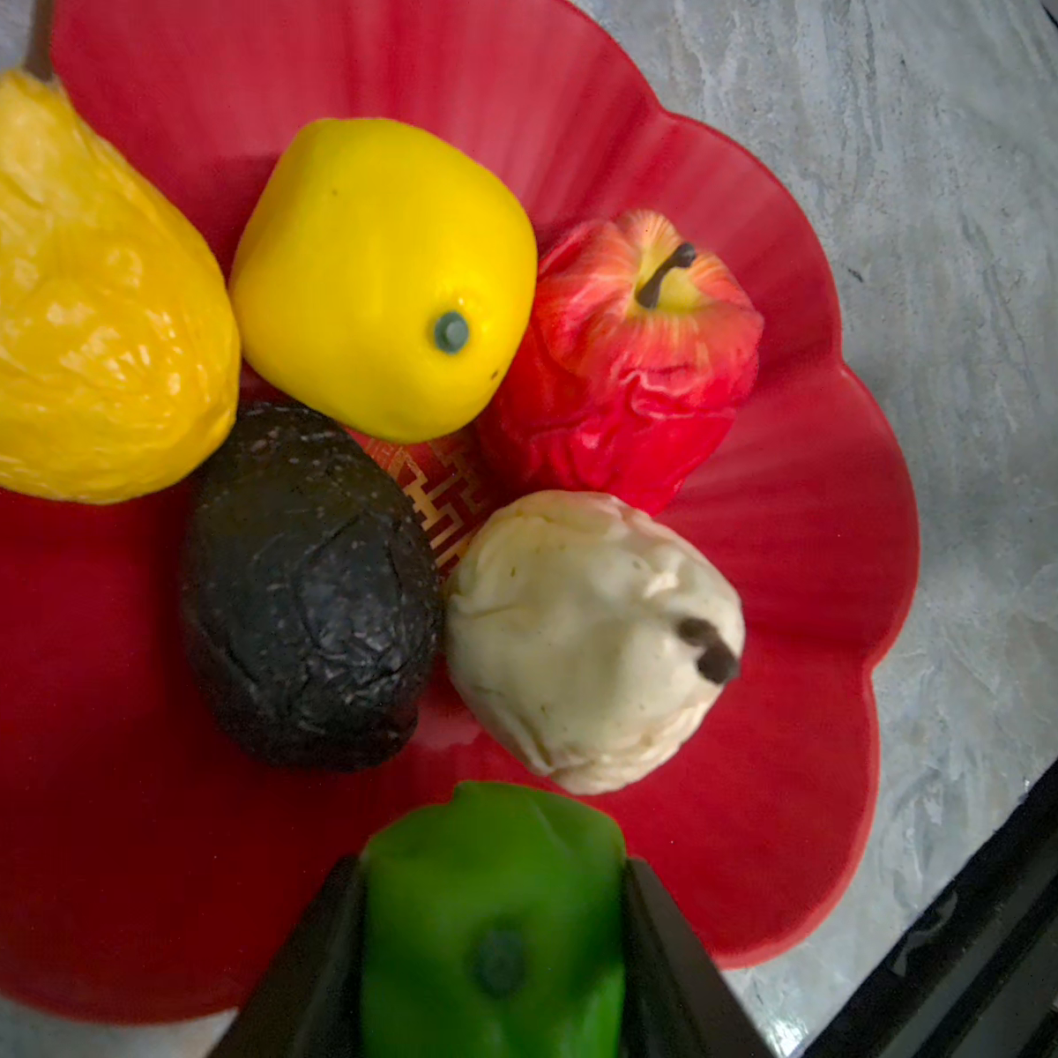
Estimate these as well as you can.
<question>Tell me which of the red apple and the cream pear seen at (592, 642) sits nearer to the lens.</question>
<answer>the cream pear</answer>
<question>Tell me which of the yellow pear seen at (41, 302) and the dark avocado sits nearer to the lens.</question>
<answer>the yellow pear</answer>
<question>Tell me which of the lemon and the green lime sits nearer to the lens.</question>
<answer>the green lime</answer>
